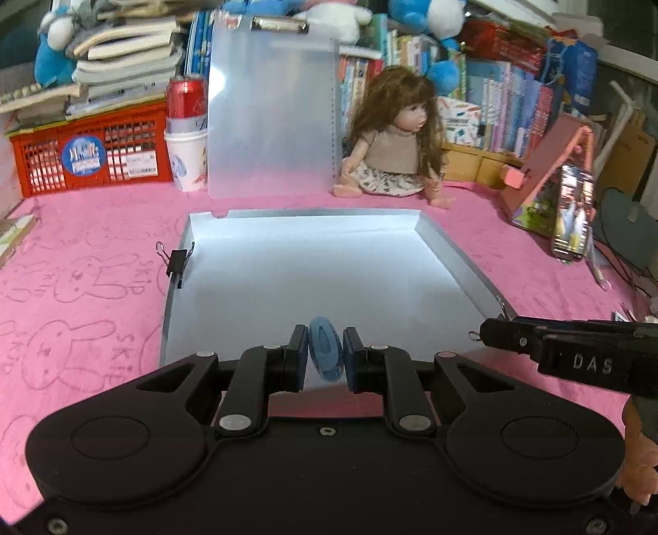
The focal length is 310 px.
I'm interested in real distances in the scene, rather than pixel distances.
How far from point (403,47) is point (490,210)?
Answer:
38.4 centimeters
Quick one: depth of point (177,426)?
Answer:
5.3 centimeters
Which of the two, point (403,47) or point (585,199), is further from the camera?
Answer:
point (403,47)
Distance of point (568,316) from the lens?
Answer:
31.5 centimeters
Let me know the depth of point (490,210).
Answer:
55.6 centimeters
Depth estimate for point (450,144), please.
Answer:
59.0 centimeters
What's the depth to point (380,119)?
Answer:
46.9 centimeters
